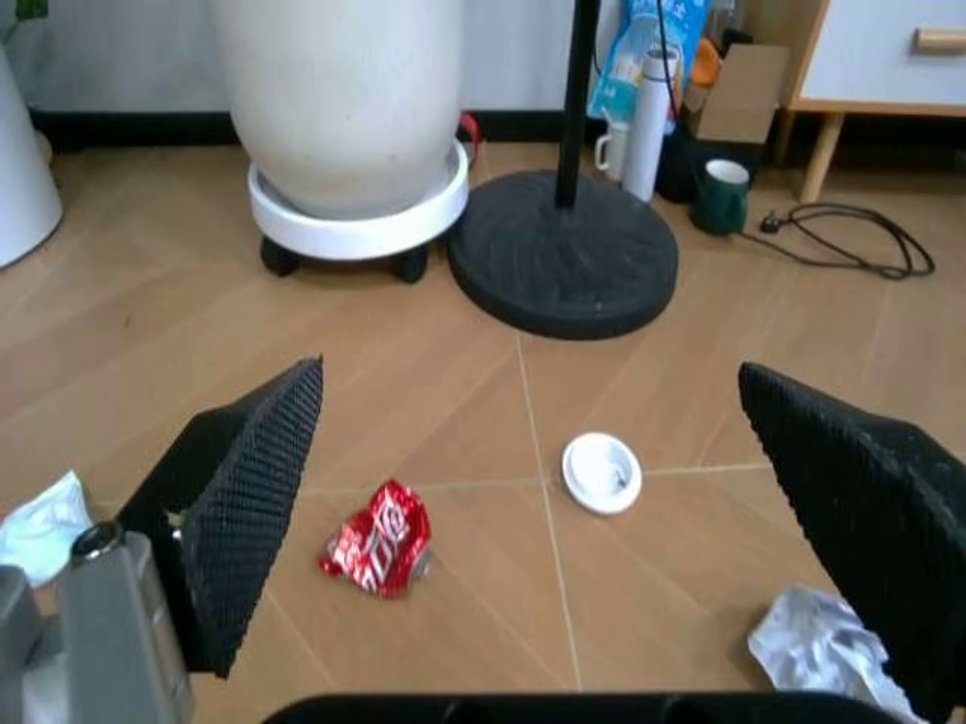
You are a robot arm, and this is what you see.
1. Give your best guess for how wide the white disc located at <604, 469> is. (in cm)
9.4 cm
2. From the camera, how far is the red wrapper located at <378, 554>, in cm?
49.0 cm
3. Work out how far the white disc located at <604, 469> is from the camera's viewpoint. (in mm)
586 mm
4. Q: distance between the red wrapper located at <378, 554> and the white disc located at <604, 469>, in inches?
10.8 in
